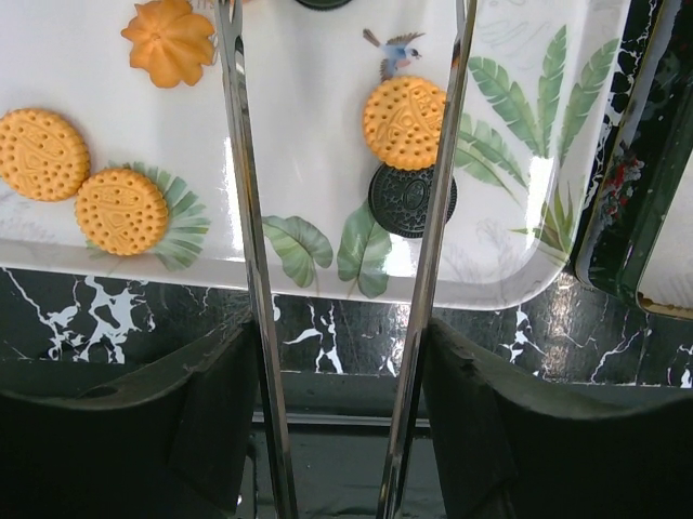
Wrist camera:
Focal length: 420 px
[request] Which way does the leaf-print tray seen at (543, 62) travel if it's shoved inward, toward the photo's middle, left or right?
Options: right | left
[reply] left
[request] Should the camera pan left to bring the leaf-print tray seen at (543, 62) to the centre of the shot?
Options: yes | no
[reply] no
